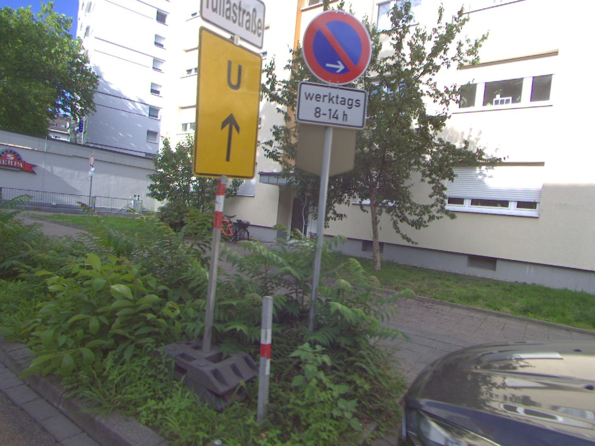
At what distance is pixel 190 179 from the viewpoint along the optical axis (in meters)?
15.3

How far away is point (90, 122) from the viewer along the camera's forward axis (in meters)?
42.2

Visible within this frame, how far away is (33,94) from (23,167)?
9223mm

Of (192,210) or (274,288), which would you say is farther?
(192,210)

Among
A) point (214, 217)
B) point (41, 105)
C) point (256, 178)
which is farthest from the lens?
point (41, 105)

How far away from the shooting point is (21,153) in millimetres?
24101

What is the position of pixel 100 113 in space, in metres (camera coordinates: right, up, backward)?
(-21.82, 11.72, -42.70)

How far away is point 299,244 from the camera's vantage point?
14768mm

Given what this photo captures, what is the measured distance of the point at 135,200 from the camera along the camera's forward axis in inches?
1112

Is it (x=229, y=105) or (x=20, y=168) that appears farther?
(x=20, y=168)

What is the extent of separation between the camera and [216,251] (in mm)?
11432

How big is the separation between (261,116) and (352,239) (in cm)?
994

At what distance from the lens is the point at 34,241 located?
19.6 ft

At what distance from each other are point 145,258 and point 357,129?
109 inches

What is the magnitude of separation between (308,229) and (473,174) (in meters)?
6.46

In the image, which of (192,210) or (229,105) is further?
(192,210)

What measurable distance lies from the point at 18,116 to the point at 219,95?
121 feet

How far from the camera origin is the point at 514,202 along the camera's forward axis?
9614 millimetres

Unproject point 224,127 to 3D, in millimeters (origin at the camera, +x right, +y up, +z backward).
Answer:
(-486, 614, -2513)

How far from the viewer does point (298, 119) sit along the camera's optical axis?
3064 mm

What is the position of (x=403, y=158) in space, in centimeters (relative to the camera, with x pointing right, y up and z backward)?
(234, 136, -800)

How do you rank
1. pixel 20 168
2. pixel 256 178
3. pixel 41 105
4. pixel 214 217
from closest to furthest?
pixel 256 178 → pixel 214 217 → pixel 20 168 → pixel 41 105

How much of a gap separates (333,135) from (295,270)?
603 cm
